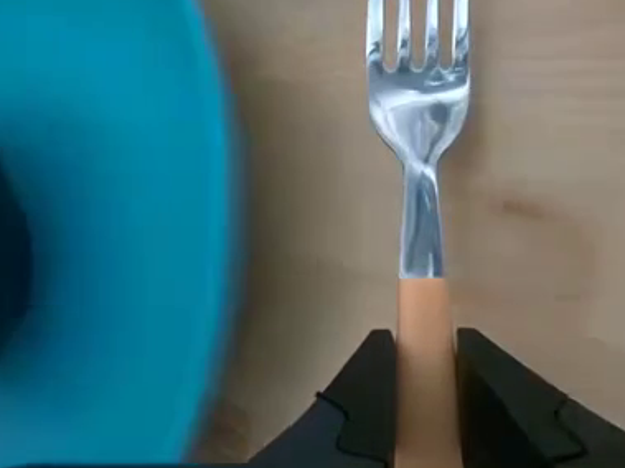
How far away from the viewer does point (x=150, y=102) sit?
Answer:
It's about 0.166 m away.
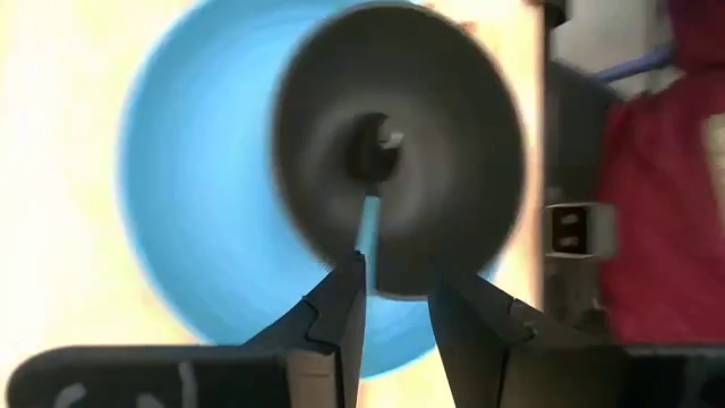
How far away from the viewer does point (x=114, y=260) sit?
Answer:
It's about 0.197 m away.
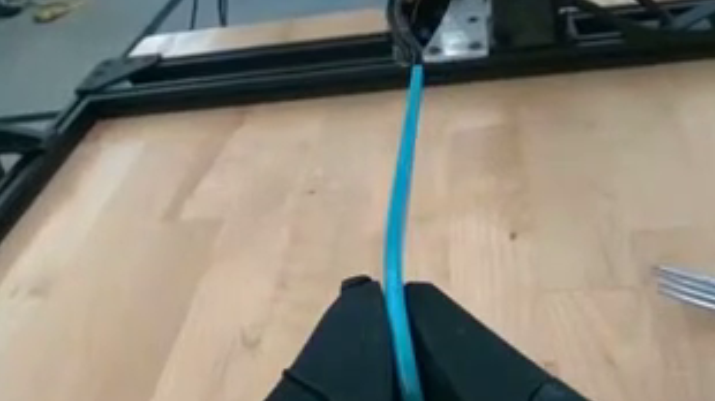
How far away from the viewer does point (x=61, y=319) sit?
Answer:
It's about 0.418 m away.
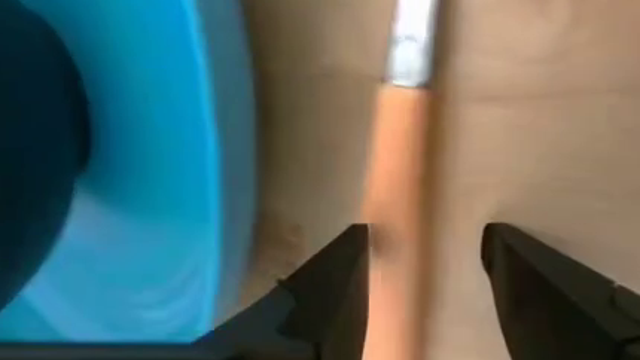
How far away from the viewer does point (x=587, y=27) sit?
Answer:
It's about 0.078 m away.
